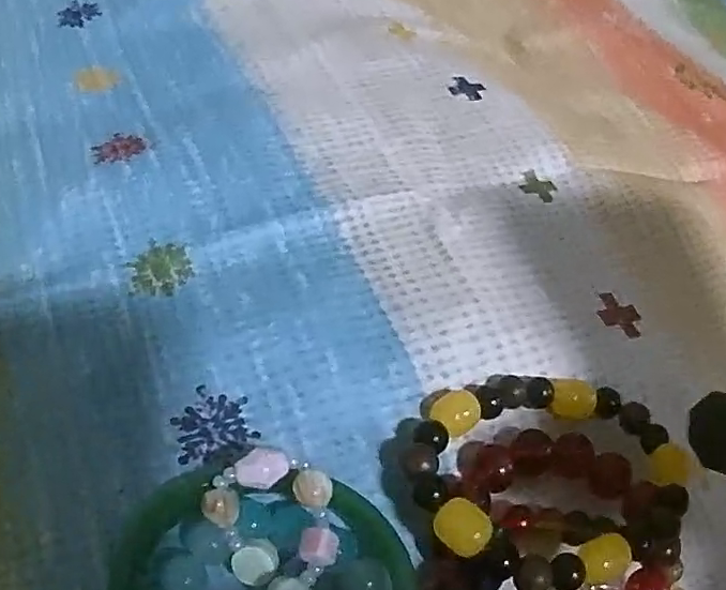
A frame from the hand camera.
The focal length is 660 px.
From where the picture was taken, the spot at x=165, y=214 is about 8.1in away.
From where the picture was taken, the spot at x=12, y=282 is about 7.2in away.
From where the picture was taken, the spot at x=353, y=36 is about 11.5in away.
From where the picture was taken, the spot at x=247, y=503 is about 5.9in away.
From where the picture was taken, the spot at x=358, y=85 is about 10.5in away.
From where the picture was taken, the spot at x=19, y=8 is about 10.9in away.
